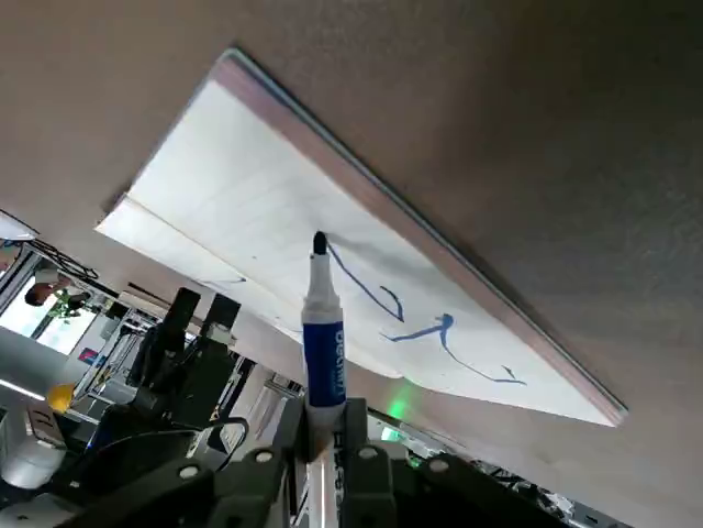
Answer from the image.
[request] If you measured from the camera, would the point at (204, 31) or the marker @ (321, 331) be closer? Answer in a sentence.
[reply] Between the point at (204, 31) and the marker @ (321, 331), the one more in the foreground is the point at (204, 31).
[request] If you measured from the camera, would the point at (111, 428) or the point at (207, 481) be closer? Answer in a sentence.
[reply] Between the point at (111, 428) and the point at (207, 481), the one more in the foreground is the point at (207, 481).
[request] If you measured from the camera, would the point at (618, 85) or the point at (330, 215) be closer? Answer in a sentence.
[reply] Between the point at (618, 85) and the point at (330, 215), the one more in the foreground is the point at (618, 85).
[request] distance camera the point at (493, 188)
[inches] Answer in a sentence.
[reply] Along the camera's viewing axis, the point at (493, 188) is 3.7in out.
